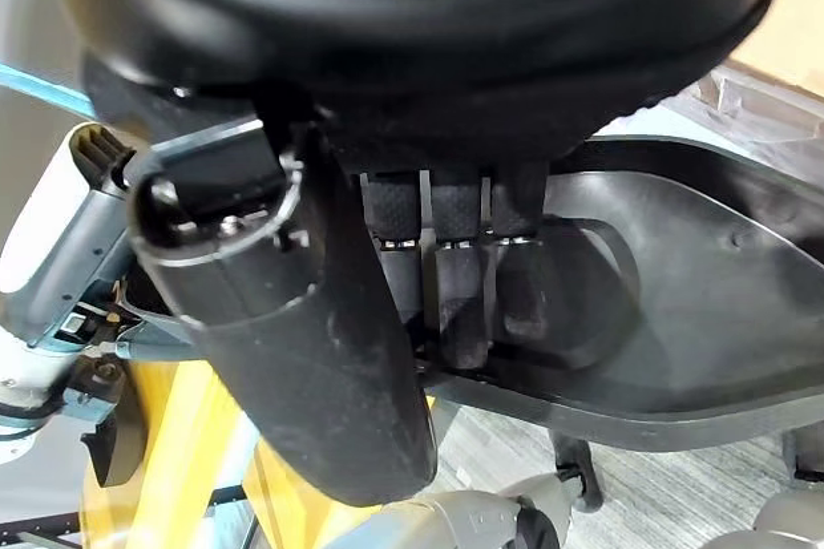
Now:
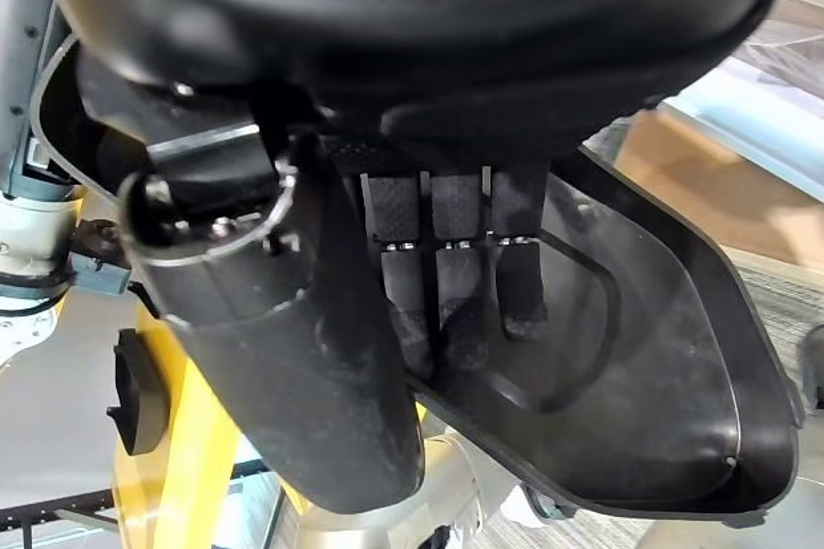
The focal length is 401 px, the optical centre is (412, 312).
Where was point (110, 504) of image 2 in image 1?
[76, 528]
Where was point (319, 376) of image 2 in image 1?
on the gripper
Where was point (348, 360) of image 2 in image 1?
on the gripper
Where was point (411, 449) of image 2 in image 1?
on the gripper
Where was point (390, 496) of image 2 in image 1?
on the gripper
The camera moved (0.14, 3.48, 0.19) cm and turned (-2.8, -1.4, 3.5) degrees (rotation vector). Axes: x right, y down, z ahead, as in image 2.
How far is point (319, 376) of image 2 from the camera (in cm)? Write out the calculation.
Match in image 1: it moves with the camera, so can't triangulate
Depth by eye ≈ 5.9 cm
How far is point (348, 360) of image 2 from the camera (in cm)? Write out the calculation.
Match in image 1: it moves with the camera, so can't triangulate
Depth by eye ≈ 6.0 cm
